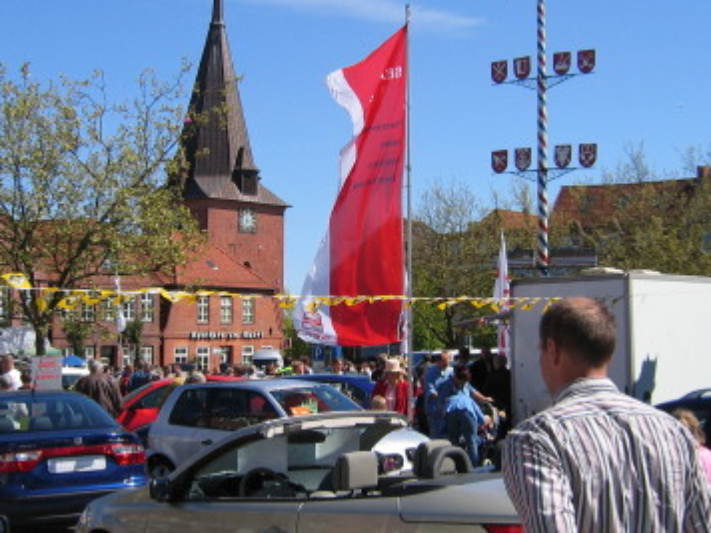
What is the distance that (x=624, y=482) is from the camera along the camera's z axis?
3031 millimetres

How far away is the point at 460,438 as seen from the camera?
13111 millimetres

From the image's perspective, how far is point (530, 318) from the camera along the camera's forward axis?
653 inches

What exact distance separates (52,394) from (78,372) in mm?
17419

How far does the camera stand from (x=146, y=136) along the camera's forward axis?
30.4 m

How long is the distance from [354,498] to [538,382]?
1088cm

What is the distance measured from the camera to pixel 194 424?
13.3 meters

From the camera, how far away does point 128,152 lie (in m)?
30.0

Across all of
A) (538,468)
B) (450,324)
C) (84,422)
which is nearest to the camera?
(538,468)

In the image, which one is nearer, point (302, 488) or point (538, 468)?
point (538, 468)

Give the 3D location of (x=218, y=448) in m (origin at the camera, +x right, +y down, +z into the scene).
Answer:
(-0.83, 1.10, 6.98)

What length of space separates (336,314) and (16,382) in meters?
5.24

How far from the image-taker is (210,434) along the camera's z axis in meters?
13.0

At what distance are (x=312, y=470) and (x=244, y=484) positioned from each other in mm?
910

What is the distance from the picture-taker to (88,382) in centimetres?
1748

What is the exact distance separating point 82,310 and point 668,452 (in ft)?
140

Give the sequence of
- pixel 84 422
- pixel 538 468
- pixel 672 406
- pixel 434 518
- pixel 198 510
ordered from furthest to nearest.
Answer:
1. pixel 84 422
2. pixel 672 406
3. pixel 198 510
4. pixel 434 518
5. pixel 538 468

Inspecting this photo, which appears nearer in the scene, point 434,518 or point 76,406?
point 434,518

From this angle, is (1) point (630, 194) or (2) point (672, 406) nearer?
(2) point (672, 406)

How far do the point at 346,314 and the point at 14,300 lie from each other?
1583cm

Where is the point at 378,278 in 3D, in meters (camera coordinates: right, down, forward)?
(0.34, 0.18, 16.94)

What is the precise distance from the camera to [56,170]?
29.4 m

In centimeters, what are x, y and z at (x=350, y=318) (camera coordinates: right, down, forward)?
(-8, 78, 1728)
